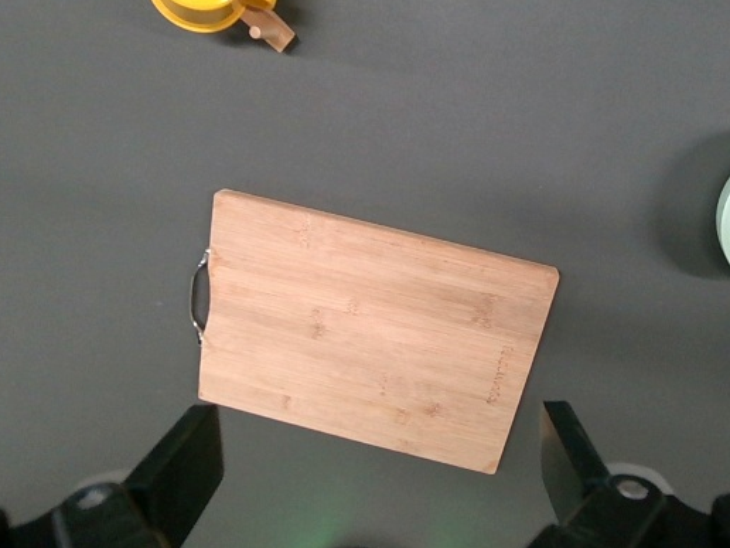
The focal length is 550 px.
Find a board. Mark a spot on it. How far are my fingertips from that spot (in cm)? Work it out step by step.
Where the fingertips would meet: at (382, 438), depth ≈ 16.4 cm
Board: at (371, 332), depth ≈ 54.0 cm
Forward = object depth - fingertip depth = 54.0 - 16.4 = 37.6 cm
Right of the fingertips ≈ -3.5 cm
Down from the fingertips ≈ 3.7 cm
Total distance = √(forward² + right² + down²) = √(37.6² + (-3.5)² + 3.7²) = 37.9 cm
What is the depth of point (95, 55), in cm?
49.9
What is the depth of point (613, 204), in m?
0.487
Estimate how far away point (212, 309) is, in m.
0.555
